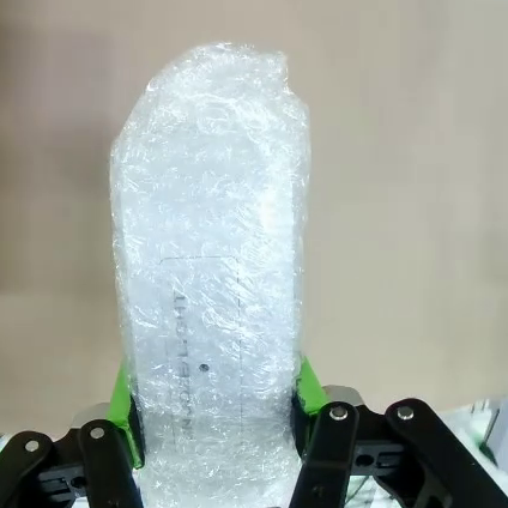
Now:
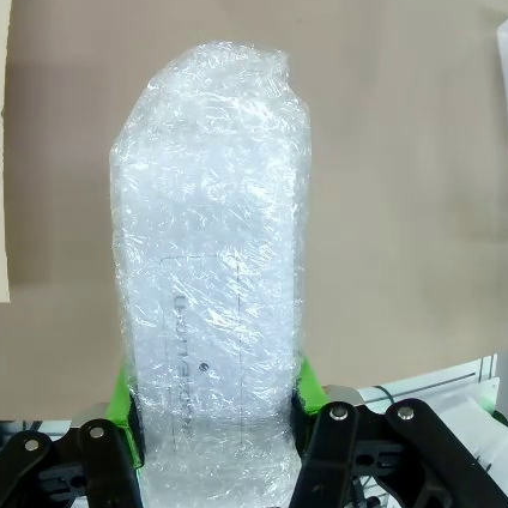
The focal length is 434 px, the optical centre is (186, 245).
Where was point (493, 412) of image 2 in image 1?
[480, 445]
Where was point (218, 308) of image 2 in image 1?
moved
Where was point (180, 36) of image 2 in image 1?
[209, 11]
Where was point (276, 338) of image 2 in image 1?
moved
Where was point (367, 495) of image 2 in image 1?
out of view
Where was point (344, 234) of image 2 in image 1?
[369, 266]
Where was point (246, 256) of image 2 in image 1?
moved
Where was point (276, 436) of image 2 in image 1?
moved
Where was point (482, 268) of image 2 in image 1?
[502, 313]
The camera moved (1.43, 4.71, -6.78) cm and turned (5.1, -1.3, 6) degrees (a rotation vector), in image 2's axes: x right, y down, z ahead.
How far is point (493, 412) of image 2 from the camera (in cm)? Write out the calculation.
Match in image 1: (480, 445)
Lens distortion: too large to triangulate
Estimated depth: about 62.6 cm
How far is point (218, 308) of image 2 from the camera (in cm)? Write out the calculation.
Match in image 1: it moved, so can't triangulate
Estimated depth: about 11.2 cm
